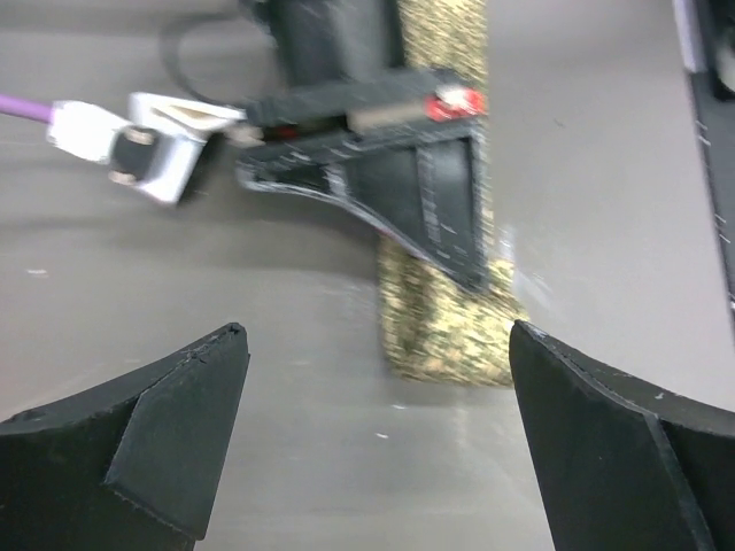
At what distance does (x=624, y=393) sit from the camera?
87 mm

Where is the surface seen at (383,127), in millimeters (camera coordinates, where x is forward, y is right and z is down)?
(175, 4, -58)

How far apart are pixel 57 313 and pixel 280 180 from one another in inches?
5.65

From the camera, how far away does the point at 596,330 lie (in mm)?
239

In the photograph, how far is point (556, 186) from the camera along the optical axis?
10.15 inches

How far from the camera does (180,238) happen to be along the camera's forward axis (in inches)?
9.52

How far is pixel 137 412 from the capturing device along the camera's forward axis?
0.083 meters

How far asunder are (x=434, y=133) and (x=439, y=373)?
0.335 ft

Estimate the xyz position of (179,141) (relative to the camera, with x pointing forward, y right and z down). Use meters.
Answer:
(0.197, -0.086, -0.060)

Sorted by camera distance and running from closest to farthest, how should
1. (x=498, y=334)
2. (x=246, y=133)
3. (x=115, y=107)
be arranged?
(x=246, y=133), (x=498, y=334), (x=115, y=107)

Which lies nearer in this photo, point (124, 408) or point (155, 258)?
point (124, 408)

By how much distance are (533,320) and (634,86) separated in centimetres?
16.6

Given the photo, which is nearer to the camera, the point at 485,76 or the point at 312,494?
the point at 312,494

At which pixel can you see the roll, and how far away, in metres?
(442,327), 0.192 metres

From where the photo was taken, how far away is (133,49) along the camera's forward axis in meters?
0.269

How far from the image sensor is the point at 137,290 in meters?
0.234

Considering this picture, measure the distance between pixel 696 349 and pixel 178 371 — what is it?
0.258 meters

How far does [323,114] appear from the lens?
0.168 meters
